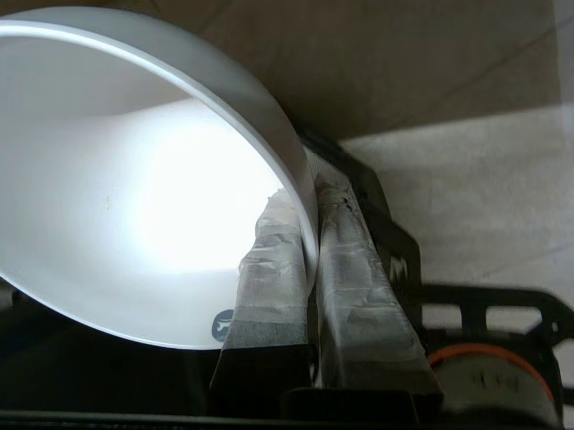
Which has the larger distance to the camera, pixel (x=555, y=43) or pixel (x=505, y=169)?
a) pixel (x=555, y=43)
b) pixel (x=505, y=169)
b

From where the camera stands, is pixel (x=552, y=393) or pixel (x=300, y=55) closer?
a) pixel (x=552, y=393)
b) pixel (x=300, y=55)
a

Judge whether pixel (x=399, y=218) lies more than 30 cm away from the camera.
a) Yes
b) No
a

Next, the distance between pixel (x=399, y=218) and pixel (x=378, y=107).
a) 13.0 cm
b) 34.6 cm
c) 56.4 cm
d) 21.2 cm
d

